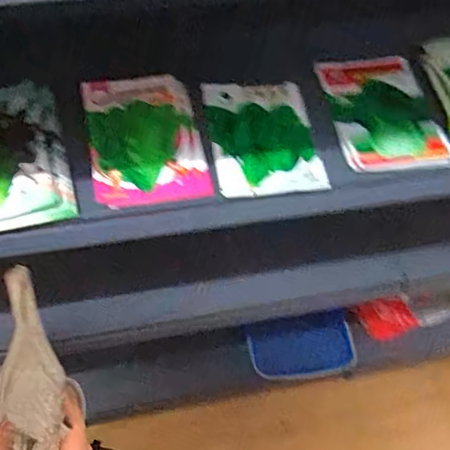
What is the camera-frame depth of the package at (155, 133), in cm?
61.0
